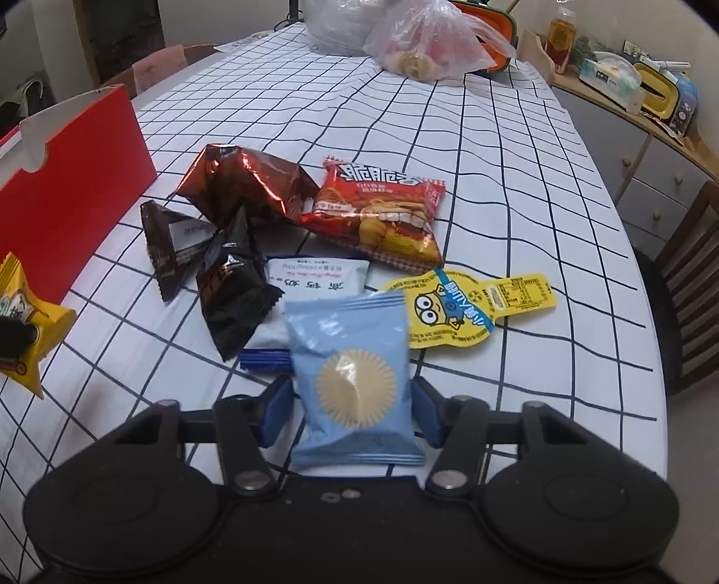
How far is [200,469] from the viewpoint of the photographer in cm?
13.9

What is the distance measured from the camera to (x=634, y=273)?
8.64 inches

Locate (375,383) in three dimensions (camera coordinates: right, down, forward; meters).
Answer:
(0.009, 0.031, 0.132)

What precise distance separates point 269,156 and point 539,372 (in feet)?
0.722

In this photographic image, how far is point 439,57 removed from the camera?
1.294 ft

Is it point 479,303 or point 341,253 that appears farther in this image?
point 341,253

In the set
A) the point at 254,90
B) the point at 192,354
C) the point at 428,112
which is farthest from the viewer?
the point at 254,90

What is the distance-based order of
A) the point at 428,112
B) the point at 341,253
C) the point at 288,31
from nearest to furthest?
the point at 341,253 → the point at 428,112 → the point at 288,31

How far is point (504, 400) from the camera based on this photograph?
0.163 meters

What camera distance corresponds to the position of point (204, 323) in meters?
0.187

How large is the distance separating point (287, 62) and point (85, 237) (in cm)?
49.7

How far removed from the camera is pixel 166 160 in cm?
29.7

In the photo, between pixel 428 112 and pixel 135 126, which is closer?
pixel 135 126

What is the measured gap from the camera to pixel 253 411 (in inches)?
3.87

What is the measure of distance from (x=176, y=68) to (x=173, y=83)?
0.281 metres

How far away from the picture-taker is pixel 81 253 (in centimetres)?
20.7

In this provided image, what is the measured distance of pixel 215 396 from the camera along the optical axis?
0.534 ft

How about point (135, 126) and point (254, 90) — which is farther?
point (254, 90)

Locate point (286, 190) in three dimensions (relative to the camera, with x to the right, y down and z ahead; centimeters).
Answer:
(-4.0, -6.9, 19.1)

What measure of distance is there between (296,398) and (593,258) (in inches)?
10.00

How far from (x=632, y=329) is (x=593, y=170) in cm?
24.3

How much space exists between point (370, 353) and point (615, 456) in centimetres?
10.2

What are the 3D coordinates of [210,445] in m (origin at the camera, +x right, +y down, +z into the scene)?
(-0.071, 0.070, 0.147)
